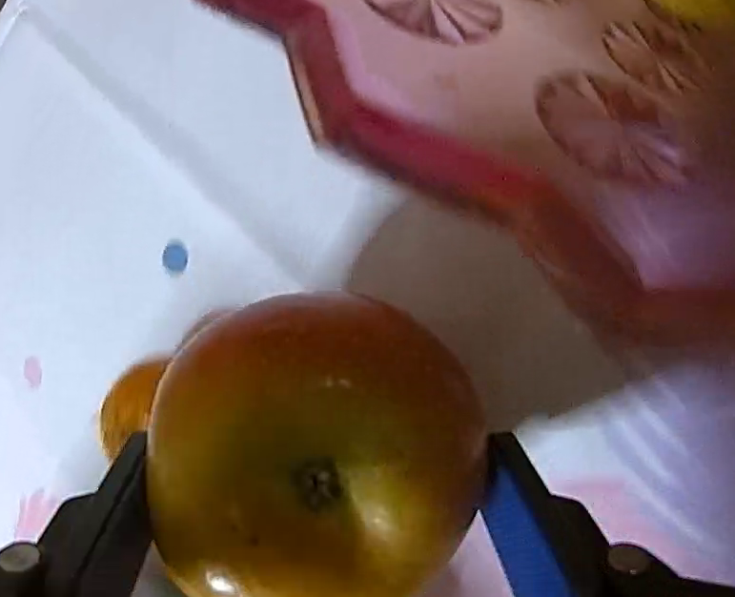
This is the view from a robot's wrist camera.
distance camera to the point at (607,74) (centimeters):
9.7
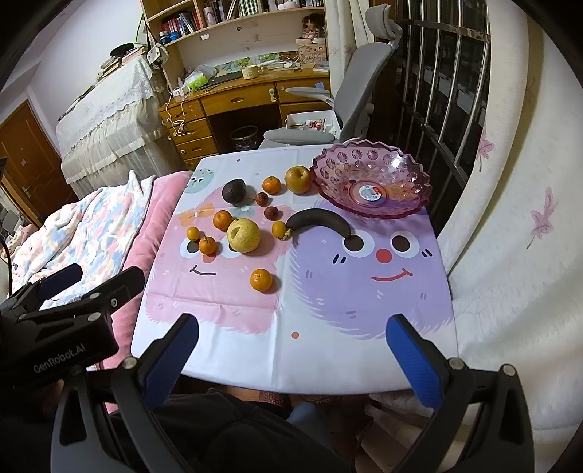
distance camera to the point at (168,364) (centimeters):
8.1
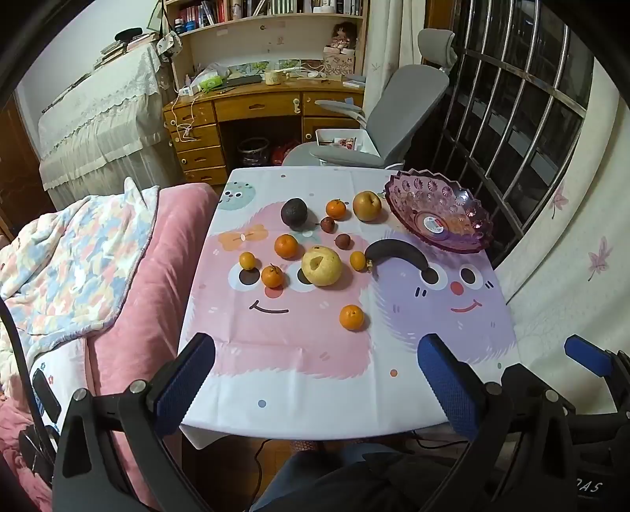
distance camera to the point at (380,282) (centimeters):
44.9
